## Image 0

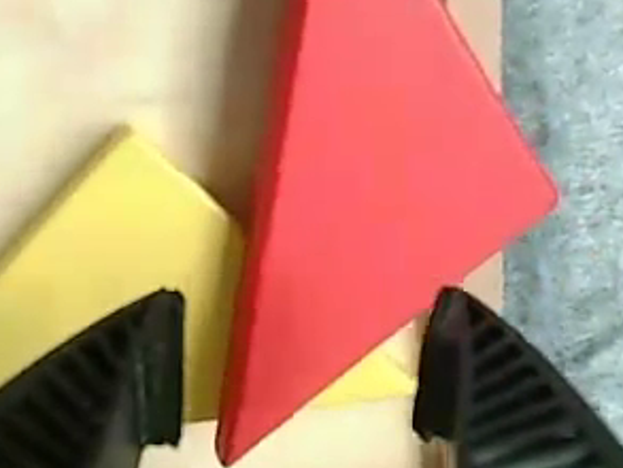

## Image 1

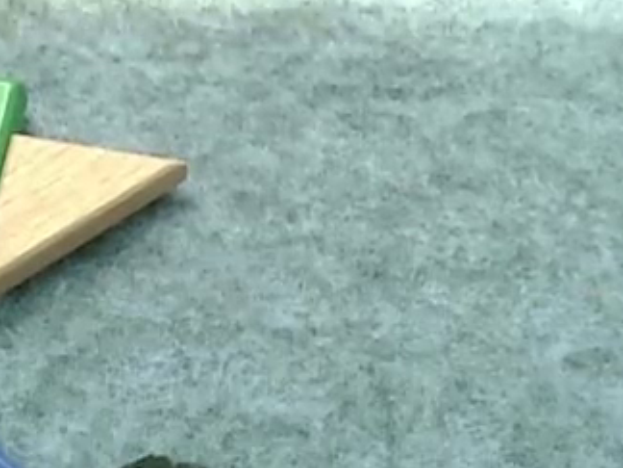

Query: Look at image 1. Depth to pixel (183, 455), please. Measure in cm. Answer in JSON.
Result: {"value_cm": 15.6}
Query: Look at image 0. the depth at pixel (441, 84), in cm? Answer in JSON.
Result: {"value_cm": 14.7}
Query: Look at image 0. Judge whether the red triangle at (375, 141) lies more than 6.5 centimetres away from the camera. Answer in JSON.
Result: {"value": true}
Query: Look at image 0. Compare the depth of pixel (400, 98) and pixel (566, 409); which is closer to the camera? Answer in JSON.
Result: {"value": "pixel (566, 409)"}
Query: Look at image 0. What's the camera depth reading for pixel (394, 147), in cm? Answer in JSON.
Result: {"value_cm": 14.8}
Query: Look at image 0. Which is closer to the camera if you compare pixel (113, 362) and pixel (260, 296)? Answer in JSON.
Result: {"value": "pixel (113, 362)"}
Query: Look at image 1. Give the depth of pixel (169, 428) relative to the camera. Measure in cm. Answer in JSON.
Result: {"value_cm": 15.8}
